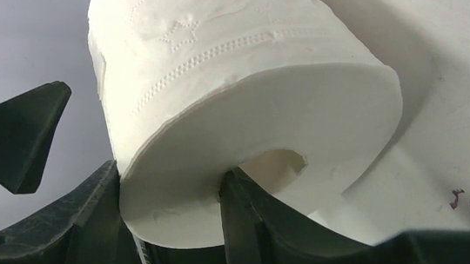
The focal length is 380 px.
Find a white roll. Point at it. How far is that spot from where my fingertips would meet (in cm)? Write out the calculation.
Where the fingertips would meet: pixel (171, 168), depth ~ 14.9 cm
White roll: pixel (231, 44), depth ~ 10.9 cm
Ahead = object depth - fingertip depth = 10.9 - 14.9 = -4.0 cm
Right of the fingertips ~ 1.8 cm
Down from the fingertips ~ -4.1 cm
Distance = sqrt(ahead**2 + right**2 + down**2) = sqrt((-4.0)**2 + 1.8**2 + (-4.1)**2) = 6.0 cm
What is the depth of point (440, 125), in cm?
13.0
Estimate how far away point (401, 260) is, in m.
0.037
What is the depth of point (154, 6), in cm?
13.1
